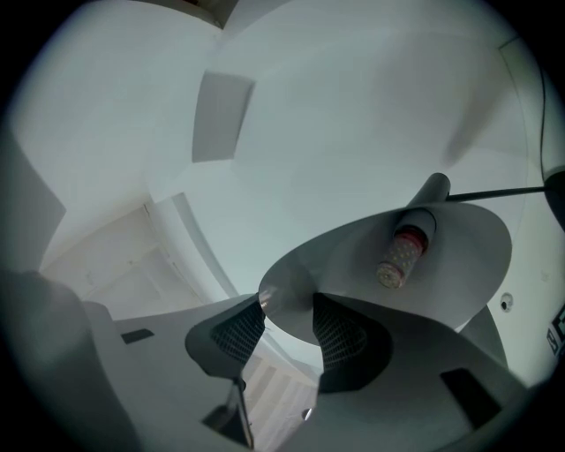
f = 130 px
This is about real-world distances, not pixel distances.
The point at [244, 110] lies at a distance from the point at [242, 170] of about 168 millimetres.
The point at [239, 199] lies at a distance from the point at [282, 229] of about 178 millimetres.
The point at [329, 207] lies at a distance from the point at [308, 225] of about 77 millimetres.
